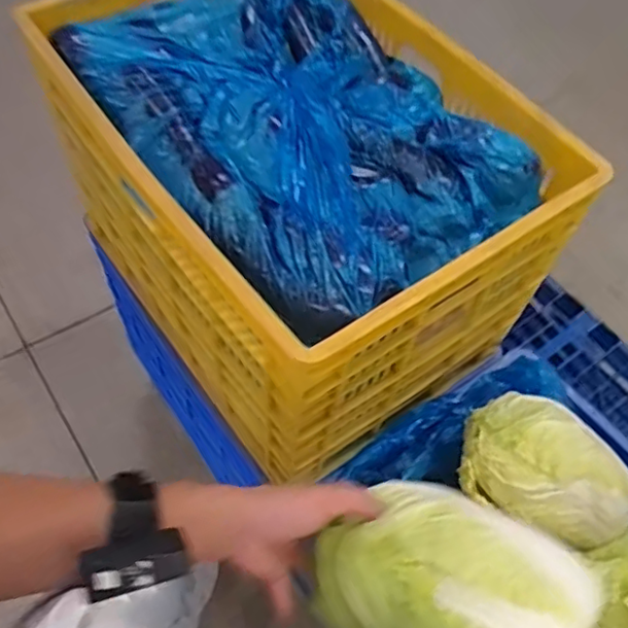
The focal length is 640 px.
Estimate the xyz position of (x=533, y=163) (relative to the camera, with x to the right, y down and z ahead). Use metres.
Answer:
(0.255, -0.175, 0.748)

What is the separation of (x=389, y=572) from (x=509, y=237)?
14.46 inches

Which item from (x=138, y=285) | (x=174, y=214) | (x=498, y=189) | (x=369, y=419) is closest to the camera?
(x=174, y=214)

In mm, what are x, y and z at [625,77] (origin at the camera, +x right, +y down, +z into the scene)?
(858, -651, 1781)

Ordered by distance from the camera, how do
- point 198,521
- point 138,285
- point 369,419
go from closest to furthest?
1. point 198,521
2. point 369,419
3. point 138,285

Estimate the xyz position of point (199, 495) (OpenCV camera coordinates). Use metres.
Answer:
(-0.087, 0.137, 0.475)

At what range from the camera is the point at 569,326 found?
1.562 m

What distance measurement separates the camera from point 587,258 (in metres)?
1.716

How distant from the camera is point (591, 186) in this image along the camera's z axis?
0.711 meters

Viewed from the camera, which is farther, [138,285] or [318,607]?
[138,285]

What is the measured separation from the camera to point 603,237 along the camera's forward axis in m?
1.700

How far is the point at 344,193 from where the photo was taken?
2.318ft

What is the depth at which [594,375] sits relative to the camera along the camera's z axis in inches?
59.74

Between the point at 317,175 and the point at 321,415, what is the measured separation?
10.86 inches

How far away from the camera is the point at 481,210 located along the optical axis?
29.71 inches

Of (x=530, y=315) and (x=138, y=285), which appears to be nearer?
(x=138, y=285)

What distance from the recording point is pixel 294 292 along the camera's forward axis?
0.676 meters

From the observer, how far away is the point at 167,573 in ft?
1.363

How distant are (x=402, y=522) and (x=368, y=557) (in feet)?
0.126

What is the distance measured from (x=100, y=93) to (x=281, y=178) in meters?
0.252

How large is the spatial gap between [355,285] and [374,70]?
381 millimetres

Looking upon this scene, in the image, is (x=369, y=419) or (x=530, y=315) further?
(x=530, y=315)

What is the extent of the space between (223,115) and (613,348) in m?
1.178
